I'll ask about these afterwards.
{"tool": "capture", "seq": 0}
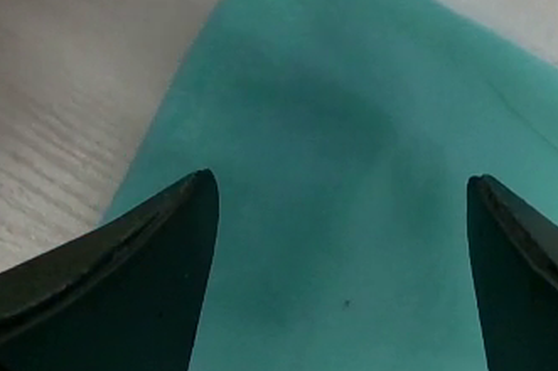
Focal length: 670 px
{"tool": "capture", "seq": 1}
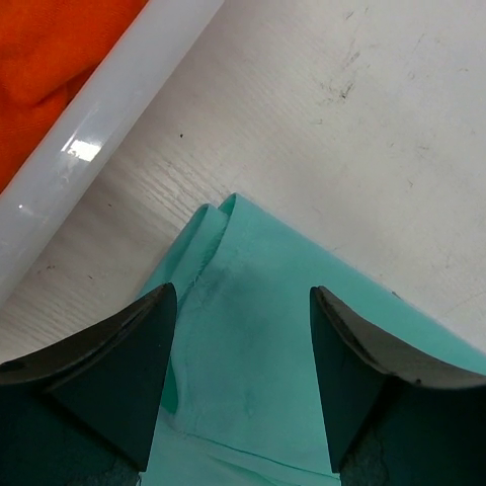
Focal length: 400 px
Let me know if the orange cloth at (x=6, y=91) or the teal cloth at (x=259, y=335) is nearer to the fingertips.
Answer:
teal cloth
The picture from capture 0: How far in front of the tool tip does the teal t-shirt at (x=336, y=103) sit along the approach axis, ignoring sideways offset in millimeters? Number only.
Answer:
30
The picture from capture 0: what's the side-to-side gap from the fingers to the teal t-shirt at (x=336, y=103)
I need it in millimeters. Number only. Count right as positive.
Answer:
-3
